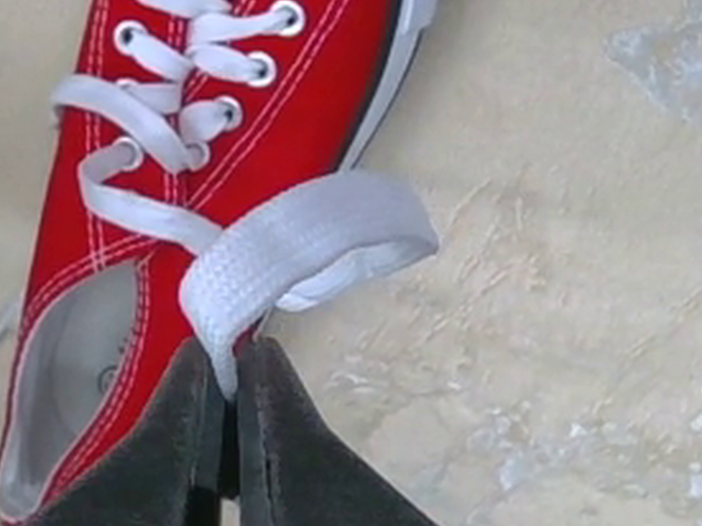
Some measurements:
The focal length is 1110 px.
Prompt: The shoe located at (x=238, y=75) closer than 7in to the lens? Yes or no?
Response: no

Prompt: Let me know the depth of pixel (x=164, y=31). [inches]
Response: That's 11.5in.

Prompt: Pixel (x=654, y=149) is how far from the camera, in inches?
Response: It's about 12.5in away.

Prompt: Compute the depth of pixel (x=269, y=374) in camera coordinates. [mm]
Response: About 126mm.

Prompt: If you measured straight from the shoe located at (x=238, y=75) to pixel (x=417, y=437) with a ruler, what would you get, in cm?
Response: Somewhere around 13.6cm.

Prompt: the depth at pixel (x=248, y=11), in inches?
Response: About 11.3in.

